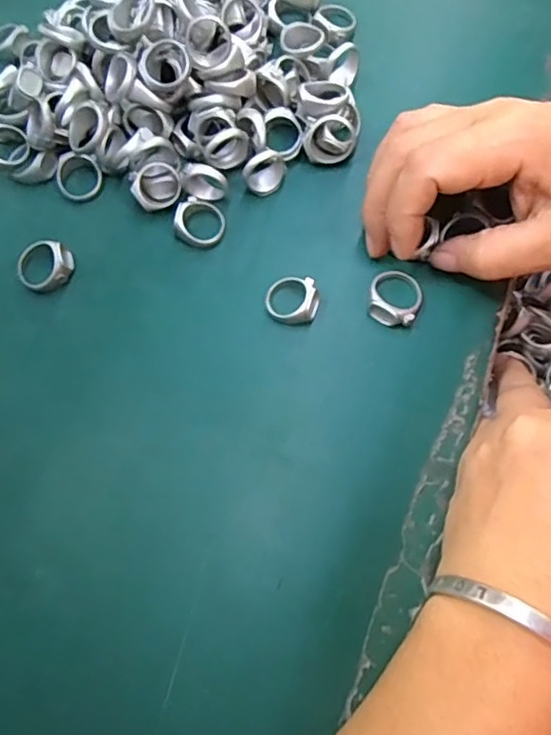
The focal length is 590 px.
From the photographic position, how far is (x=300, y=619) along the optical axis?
240 millimetres

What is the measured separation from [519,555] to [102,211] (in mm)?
243

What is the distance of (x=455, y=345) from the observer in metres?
0.269

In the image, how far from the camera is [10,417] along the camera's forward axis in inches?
10.59

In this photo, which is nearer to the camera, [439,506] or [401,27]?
[439,506]

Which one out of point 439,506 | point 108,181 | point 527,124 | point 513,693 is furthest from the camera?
point 108,181

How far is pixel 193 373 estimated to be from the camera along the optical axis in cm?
27.0

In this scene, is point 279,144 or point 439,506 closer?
point 439,506

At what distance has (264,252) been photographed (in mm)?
288

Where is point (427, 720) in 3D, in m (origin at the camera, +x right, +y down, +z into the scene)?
(0.047, 0.108, 0.180)

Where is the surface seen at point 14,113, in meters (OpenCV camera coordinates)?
(-0.134, -0.130, 0.301)

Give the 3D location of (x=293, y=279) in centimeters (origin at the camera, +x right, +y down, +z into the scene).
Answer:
(0.9, -4.1, 27.7)

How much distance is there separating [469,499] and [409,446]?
0.127 ft

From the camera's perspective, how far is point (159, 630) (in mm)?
240

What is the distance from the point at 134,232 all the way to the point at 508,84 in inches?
8.41

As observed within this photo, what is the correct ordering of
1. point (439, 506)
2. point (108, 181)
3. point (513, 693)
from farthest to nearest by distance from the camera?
point (108, 181) → point (439, 506) → point (513, 693)

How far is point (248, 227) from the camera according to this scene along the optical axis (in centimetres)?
29.4

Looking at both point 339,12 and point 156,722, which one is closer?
point 156,722

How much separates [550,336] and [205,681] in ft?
0.858

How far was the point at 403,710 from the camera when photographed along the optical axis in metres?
0.187

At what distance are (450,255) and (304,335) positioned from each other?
75mm

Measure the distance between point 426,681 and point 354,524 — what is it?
72 mm

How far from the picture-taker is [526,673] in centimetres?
17.9
